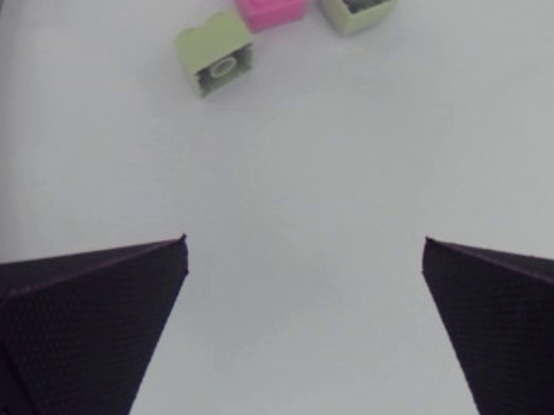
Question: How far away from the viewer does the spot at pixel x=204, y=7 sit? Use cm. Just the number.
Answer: 18.8

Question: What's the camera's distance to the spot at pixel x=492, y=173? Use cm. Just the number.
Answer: 18.9

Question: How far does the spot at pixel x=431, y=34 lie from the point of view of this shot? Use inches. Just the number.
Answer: 7.7

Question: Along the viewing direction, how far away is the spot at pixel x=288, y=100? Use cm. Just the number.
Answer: 18.5

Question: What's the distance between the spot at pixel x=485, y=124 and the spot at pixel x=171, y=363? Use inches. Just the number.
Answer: 8.2

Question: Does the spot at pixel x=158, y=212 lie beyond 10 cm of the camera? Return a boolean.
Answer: true

